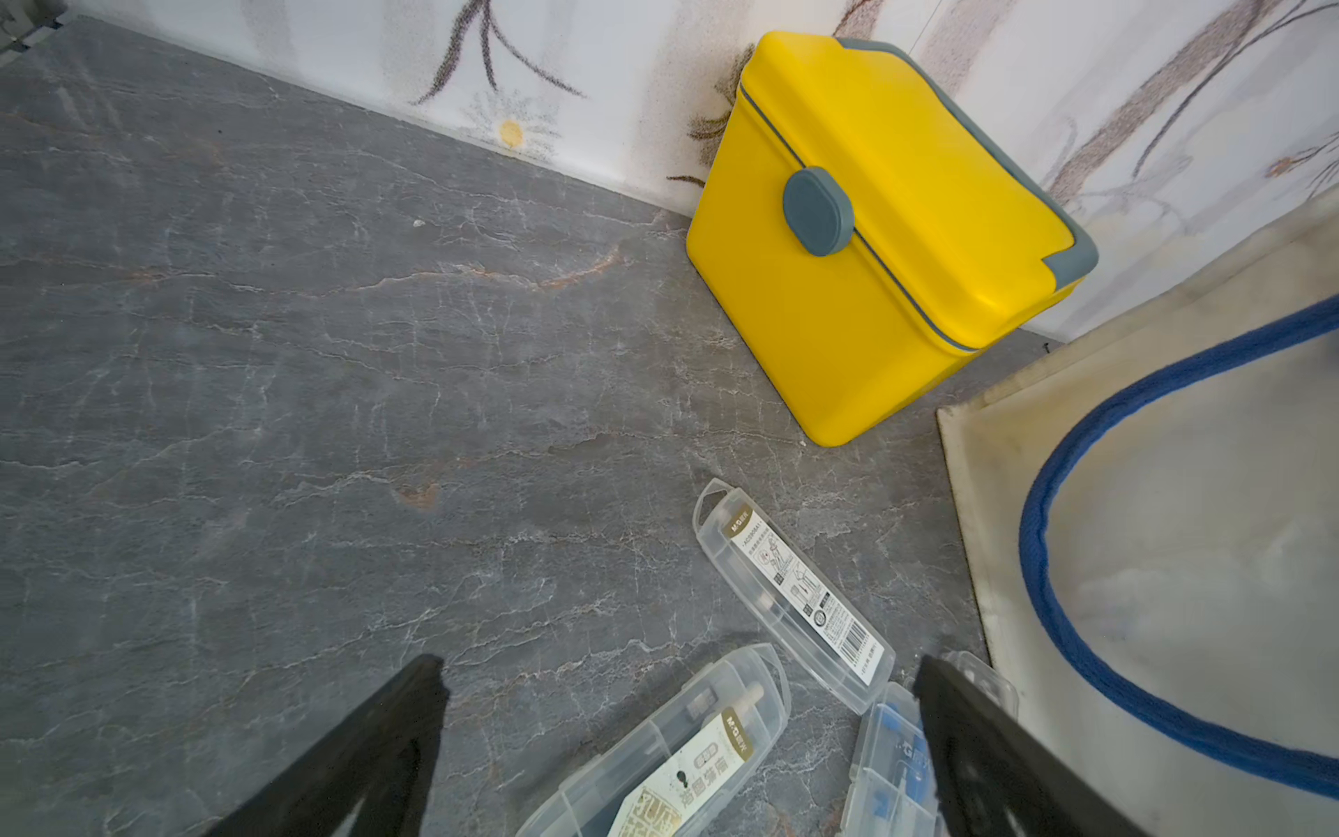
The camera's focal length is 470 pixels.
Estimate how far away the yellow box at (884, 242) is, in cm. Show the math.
Real size ≈ 19.9 cm
Edge pixels: (755, 52), (966, 362)
Apparent size = √((966 − 755)² + (362 − 52)²) = 375 px
Distance from the camera = focal length × real size ÷ apparent size = 470 × 19.9 ÷ 375 = 24.9 cm
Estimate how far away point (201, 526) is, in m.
0.200
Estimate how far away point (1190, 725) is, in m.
0.188
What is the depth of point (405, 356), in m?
0.264
